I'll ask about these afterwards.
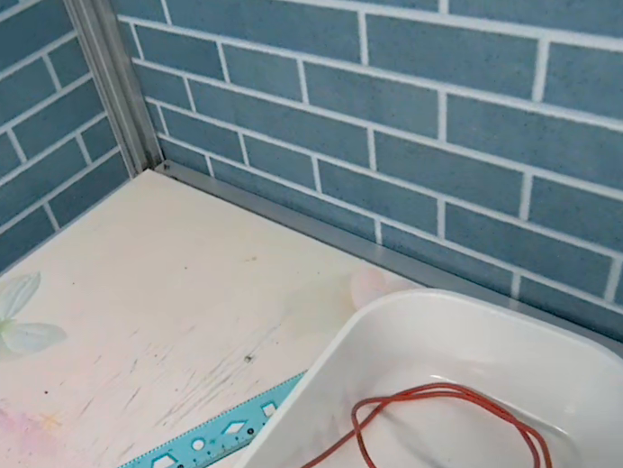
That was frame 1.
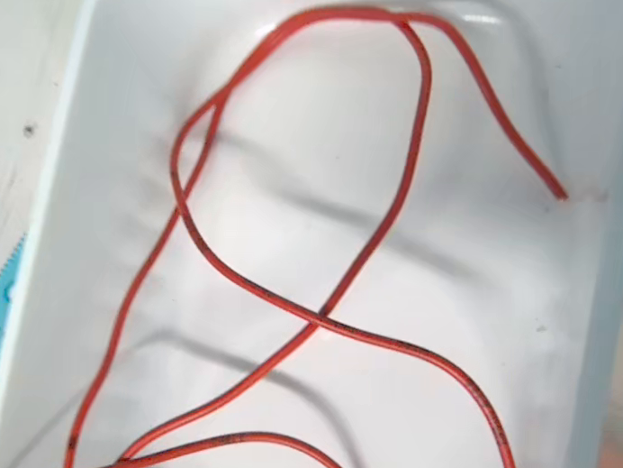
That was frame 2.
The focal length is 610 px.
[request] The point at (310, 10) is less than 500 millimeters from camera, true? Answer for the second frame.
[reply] Yes
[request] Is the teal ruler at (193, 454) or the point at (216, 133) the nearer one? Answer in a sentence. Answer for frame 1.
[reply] That's the teal ruler at (193, 454).
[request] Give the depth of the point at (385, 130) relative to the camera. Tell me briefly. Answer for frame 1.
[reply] Roughly 470 millimeters from the viewpoint.
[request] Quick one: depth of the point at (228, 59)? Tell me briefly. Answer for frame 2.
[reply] Around 254 millimeters.
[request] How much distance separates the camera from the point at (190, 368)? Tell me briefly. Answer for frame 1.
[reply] Close to 438 millimeters.
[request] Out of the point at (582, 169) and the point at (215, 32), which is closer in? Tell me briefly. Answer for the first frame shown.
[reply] Should be the point at (582, 169).
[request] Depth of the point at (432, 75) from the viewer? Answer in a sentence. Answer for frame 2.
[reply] The camera is 224 millimeters from the point at (432, 75).
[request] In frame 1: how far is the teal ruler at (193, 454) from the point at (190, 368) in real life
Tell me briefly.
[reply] Roughly 71 millimeters.
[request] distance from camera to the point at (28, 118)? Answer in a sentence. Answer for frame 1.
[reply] I'd estimate 602 millimeters.
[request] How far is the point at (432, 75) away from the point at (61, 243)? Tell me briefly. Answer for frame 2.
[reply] About 139 millimeters, straight-line.
